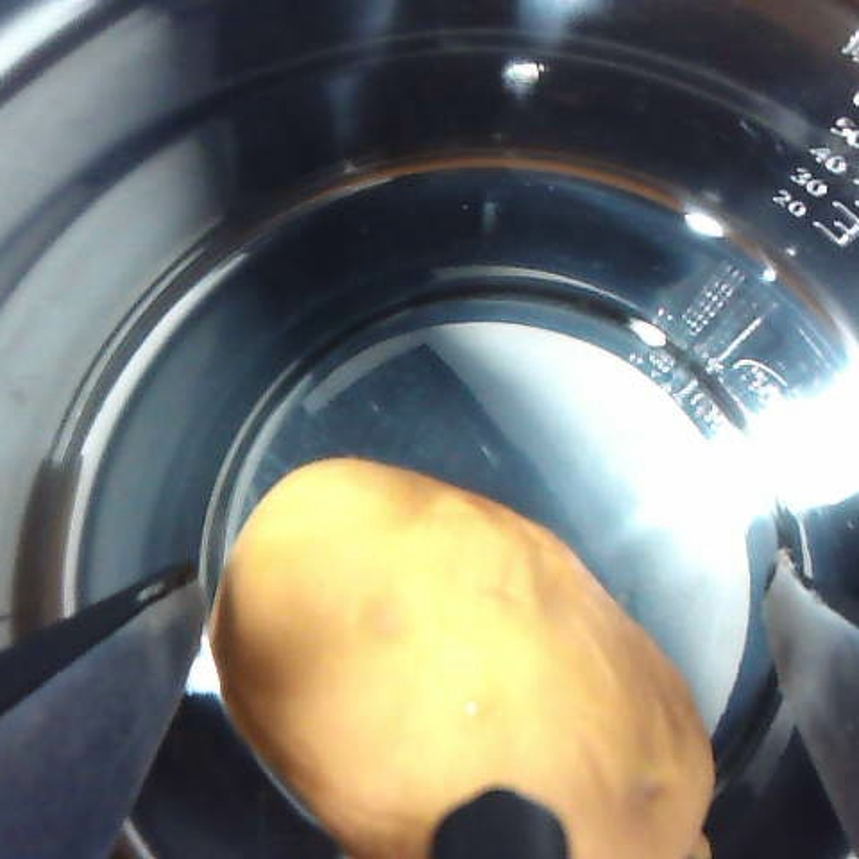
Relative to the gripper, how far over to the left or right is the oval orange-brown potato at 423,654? 0.9 cm left, more or less.
